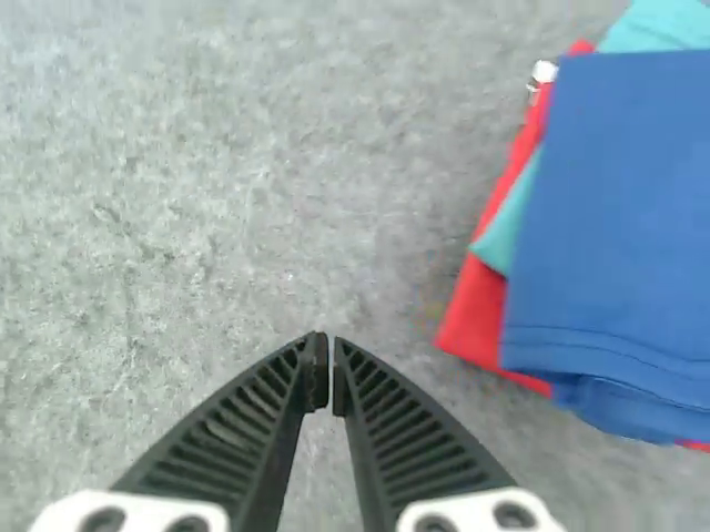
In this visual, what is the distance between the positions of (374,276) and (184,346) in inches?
4.19

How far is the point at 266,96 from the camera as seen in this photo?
0.998 ft

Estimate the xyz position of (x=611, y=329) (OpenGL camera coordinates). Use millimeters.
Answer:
(85, -22, -174)

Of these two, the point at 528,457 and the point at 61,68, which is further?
the point at 61,68

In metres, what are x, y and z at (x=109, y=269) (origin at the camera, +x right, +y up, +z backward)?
(-0.140, -0.002, -0.274)

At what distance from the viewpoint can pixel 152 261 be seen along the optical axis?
10.84 inches

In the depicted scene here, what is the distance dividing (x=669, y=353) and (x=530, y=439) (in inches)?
4.01

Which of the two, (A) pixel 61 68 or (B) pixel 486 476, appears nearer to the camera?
(B) pixel 486 476

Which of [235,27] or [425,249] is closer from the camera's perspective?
[425,249]

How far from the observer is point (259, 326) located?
26.5 cm

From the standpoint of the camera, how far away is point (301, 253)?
0.276 m

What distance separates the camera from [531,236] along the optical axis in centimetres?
20.4

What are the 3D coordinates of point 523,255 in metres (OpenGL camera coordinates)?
(0.064, 0.005, -0.202)

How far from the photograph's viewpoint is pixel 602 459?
0.808ft

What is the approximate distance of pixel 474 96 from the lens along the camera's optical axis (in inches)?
11.97

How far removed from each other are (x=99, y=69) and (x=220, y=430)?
11.71 inches

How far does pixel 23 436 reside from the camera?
0.249 meters

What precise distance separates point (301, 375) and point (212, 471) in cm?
3.7

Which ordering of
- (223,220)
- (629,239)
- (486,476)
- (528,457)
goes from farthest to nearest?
(223,220) → (528,457) → (629,239) → (486,476)

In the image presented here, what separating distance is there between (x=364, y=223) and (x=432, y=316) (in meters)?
0.064

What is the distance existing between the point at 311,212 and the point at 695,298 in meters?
0.187

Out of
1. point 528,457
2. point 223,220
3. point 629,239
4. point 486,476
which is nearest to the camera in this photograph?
point 486,476

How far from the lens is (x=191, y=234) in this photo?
280 mm
